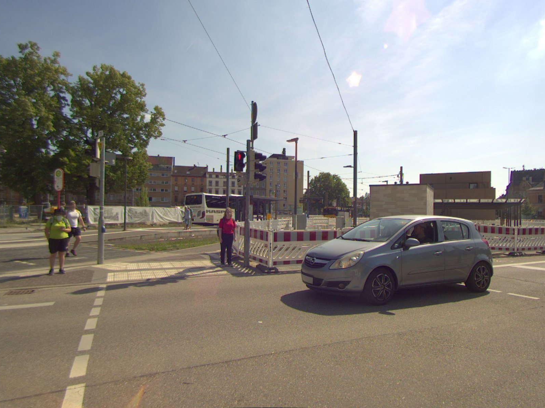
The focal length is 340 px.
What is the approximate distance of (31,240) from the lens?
14890mm

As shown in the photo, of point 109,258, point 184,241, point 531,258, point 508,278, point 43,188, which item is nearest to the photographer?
point 508,278

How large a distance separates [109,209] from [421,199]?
86.7 ft

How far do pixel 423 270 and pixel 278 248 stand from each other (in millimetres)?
8157

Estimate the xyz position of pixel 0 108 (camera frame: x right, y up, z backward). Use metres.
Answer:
(-30.28, 10.25, -37.23)

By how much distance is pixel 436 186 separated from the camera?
41852 millimetres

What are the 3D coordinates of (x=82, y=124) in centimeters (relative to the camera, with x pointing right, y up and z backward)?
(-2583, 1041, -4552)

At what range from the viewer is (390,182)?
16.9 meters

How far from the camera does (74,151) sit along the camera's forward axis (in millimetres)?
44682

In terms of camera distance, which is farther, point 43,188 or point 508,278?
point 43,188

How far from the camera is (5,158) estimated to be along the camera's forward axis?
3949 cm

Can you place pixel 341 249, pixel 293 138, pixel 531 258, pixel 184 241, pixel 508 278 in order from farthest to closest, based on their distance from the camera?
pixel 184 241 → pixel 293 138 → pixel 531 258 → pixel 508 278 → pixel 341 249

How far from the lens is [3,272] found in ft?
25.3

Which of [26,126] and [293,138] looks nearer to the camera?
[293,138]

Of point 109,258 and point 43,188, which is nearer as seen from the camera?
point 109,258

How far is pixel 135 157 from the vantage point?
4539cm

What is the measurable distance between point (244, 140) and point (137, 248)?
22.0ft

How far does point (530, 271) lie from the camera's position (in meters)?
8.53

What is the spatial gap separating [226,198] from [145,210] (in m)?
9.39

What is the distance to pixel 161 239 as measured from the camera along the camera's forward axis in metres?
17.4

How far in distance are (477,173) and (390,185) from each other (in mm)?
38392

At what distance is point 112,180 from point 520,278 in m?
46.7

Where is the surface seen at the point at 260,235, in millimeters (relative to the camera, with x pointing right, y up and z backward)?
(-335, -837, -9247)
